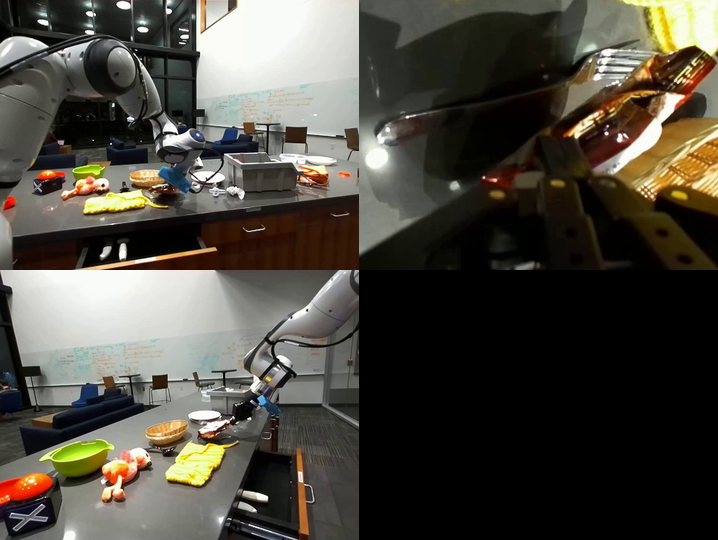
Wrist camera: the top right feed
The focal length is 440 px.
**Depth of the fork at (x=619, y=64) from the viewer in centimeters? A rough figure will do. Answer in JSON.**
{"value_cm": 32}

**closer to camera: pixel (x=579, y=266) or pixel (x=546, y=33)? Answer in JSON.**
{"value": "pixel (x=579, y=266)"}

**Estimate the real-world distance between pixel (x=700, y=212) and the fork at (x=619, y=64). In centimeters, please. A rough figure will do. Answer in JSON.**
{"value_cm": 21}

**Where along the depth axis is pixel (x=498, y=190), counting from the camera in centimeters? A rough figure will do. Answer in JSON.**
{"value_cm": 12}

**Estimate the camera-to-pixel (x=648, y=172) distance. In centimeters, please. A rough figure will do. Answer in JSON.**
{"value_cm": 39}

